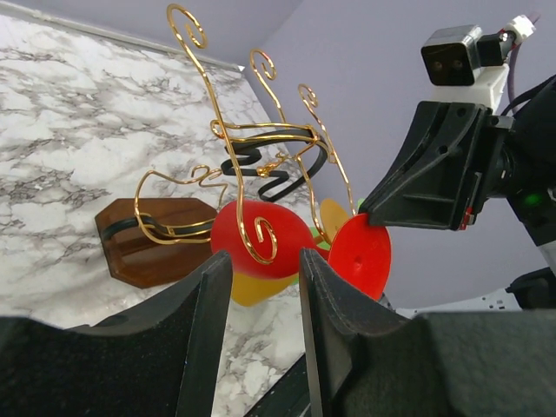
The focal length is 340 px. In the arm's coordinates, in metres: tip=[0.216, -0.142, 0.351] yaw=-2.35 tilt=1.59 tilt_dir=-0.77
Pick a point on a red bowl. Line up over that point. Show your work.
Red bowl: pixel (294, 236)
Where the gripper would land: (35, 397)
Gap right in the picture ≈ 0.097 m
Gap up in the picture ≈ 0.100 m
Picture right, in the arm's axes = (cos(yaw), sin(yaw)) = (cos(-2.35), sin(-2.35)) = (-0.703, -0.711)
Picture up, in the arm's axes = (-sin(yaw), cos(yaw)) = (0.711, -0.703)
Move = gap right × picture right + gap up × picture up = 0.097 × (-0.703, -0.711) + 0.100 × (0.711, -0.703) = (0.003, -0.139) m
Goal = tip + move = (0.216, -0.142) + (0.003, -0.139) = (0.219, -0.281) m
Length of the move = √(0.003² + (-0.139)²) = 0.139 m
Already lined up (within 0.02 m)? 0.139 ≥ 0.02, so no
